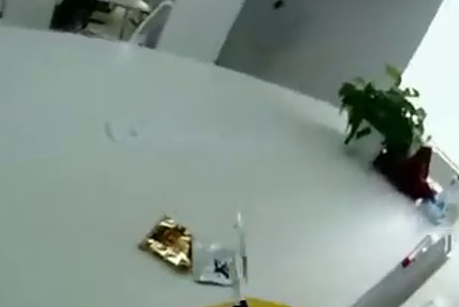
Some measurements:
Q1. the small gold foil packet, width
Use centimetres.
A1. about 5 cm

Q2. What distance is the small gold foil packet from the camera at? Use centimetres.
A2. about 32 cm

